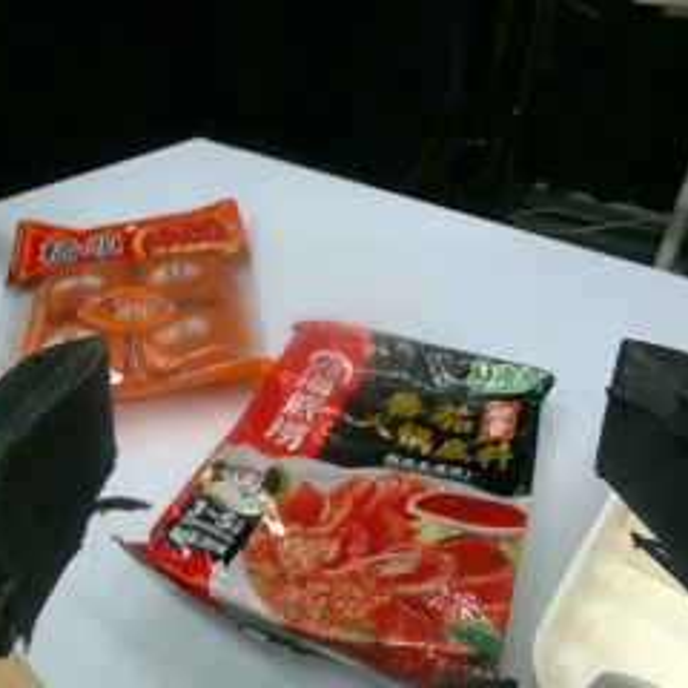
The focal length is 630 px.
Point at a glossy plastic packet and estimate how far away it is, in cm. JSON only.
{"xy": [339, 528], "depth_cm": 26.0}
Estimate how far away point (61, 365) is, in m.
0.08
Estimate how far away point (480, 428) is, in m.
0.32
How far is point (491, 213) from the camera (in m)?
1.87
